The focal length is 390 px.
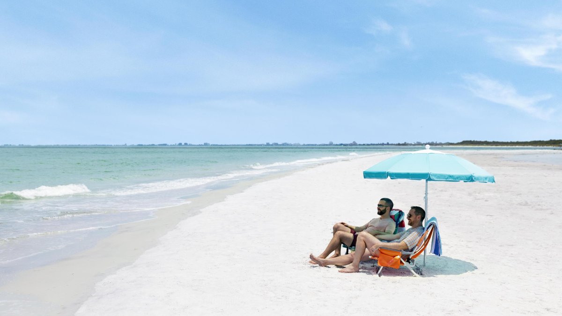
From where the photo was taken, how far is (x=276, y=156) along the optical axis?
74.4 m

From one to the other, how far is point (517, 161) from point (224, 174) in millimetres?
27090

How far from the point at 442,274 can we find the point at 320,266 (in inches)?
70.5

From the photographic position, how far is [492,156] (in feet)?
171

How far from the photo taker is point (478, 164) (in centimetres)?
3322

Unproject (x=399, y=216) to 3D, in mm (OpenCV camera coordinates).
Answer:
(1841, 901, 6117)

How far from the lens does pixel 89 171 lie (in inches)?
1261

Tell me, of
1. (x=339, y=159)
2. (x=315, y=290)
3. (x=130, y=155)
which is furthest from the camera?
(x=130, y=155)

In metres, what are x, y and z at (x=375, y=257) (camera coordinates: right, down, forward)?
(1.34, 1.41, 5.59)

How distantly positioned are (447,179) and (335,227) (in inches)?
72.9

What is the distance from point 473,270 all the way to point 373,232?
1.61 metres

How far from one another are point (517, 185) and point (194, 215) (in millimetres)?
13580

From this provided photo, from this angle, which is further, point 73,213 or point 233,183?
point 233,183

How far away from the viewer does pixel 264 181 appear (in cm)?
2050

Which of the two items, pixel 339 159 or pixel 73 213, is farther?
pixel 339 159

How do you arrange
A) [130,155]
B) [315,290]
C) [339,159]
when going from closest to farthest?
[315,290] < [339,159] < [130,155]

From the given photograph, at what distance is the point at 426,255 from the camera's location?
6.86 meters

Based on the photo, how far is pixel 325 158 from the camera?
60.2m

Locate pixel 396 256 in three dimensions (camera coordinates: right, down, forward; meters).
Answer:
(1.62, 1.38, 5.55)

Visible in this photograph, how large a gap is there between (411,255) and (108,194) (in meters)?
14.6

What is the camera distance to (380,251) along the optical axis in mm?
5566

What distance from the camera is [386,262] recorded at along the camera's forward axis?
18.2ft

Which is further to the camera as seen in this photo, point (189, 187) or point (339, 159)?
point (339, 159)
